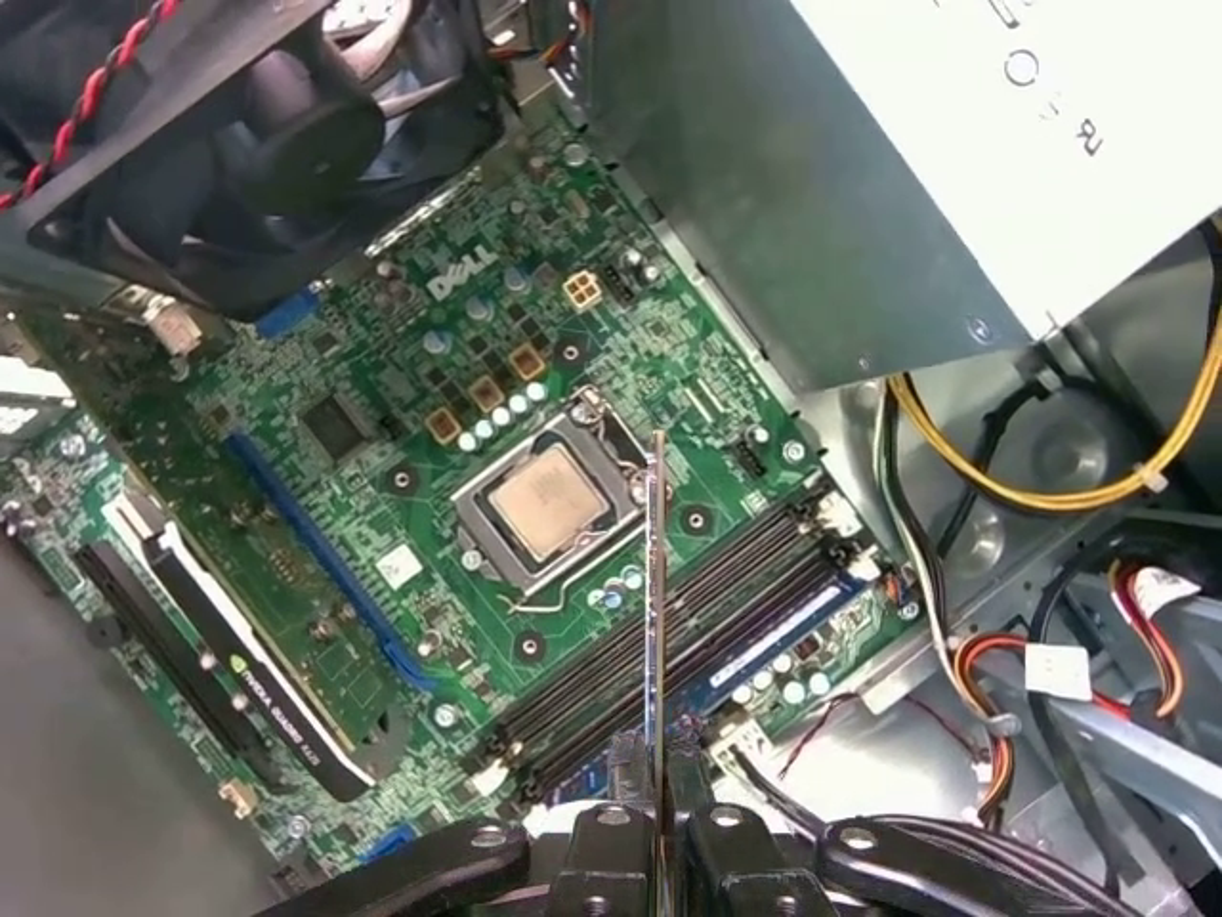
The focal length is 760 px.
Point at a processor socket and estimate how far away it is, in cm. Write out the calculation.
Position in the image: (556, 501)
Opposite edges: (486, 559), (633, 437)
Size in pixels = sqrt((633 - 486)^2 + (559 - 437)^2) = 191 px
Physical size: about 6.7 cm
Distance from the camera = focal length * physical size / size in pixels = 760 * 6.7 / 191 = 26.7 cm
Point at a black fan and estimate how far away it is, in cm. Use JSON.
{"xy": [289, 134], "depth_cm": 15.4}
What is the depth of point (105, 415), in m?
0.199
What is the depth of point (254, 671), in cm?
19.9
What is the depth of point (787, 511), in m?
0.267
